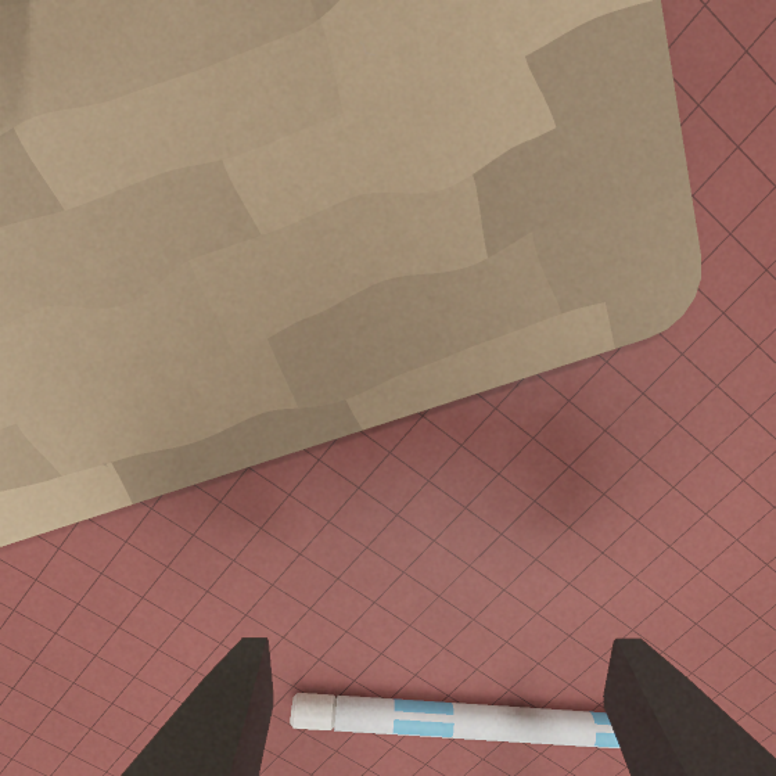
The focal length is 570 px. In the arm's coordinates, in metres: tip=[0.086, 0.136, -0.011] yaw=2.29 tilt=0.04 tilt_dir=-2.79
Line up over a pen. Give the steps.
Pen: pixel (452, 721)
Going straight down, the gripper lands at: (424, 545)
Error right in the picture ≈ 0.008 m
Error up in the picture ≈ -0.050 m
Picture right, in the arm's axes = (cos(yaw), sin(yaw)) = (cos(2.29), sin(2.29)) = (-0.659, 0.752)
Picture up, in the arm's axes = (-sin(yaw), cos(yaw)) = (-0.752, -0.659)
Move = error right · picture right + error up · picture up = 0.008 · (-0.659, 0.752) + (-0.050) · (-0.752, -0.659) = (0.032, 0.039) m
Goal = tip + move = (0.086, 0.136) + (0.032, 0.039) = (0.118, 0.175) m
Distance to move = √(0.032² + 0.039²) = 0.050 m
Already lined up (within 0.02 m)? 0.050 ≥ 0.02, so no
